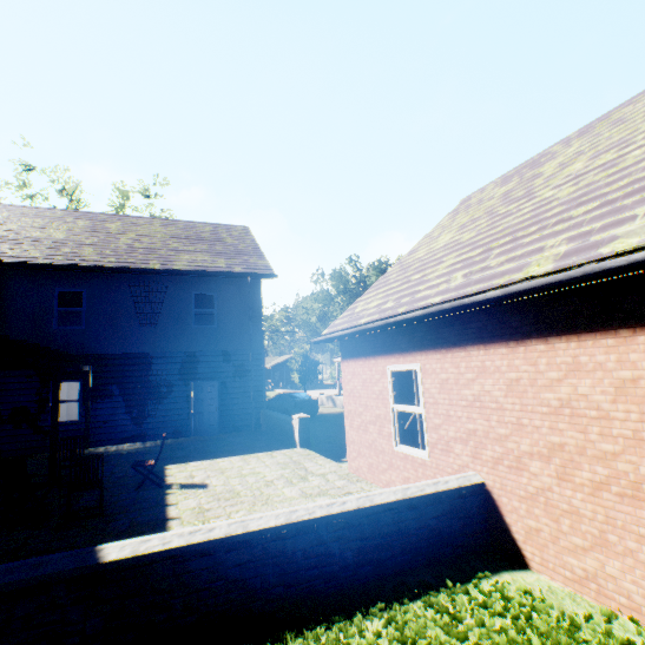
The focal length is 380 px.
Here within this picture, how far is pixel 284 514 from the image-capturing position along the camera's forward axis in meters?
4.26

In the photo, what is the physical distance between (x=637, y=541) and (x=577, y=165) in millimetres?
5928

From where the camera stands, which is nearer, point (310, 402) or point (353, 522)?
point (353, 522)

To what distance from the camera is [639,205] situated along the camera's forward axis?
12.9 ft

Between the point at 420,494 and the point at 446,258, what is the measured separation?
4535 mm

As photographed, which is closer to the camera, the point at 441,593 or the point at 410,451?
the point at 441,593

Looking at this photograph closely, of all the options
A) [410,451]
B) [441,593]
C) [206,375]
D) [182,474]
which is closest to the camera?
[441,593]

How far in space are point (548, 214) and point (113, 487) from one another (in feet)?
33.5

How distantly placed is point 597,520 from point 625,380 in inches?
58.7

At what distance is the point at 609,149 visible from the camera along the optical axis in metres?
6.24

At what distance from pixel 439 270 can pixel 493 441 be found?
327 centimetres

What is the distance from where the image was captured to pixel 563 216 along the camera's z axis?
16.9 ft

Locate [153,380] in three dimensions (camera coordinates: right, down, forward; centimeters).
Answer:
(-683, 233, 1518)

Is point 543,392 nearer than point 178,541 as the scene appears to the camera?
No

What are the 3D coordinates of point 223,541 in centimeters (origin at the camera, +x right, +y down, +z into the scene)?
(-102, 224, 389)

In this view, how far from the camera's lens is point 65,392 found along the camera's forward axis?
22.3 m

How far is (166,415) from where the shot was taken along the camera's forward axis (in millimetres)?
15213

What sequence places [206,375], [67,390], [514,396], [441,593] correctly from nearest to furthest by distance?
[441,593] → [514,396] → [206,375] → [67,390]

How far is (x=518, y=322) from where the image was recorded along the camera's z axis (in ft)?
15.6

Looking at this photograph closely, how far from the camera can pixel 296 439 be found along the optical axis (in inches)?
480

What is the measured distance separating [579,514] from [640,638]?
3.28 feet

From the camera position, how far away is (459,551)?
5.00m

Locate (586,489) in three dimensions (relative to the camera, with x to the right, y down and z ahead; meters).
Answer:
(2.76, 1.75, 4.05)
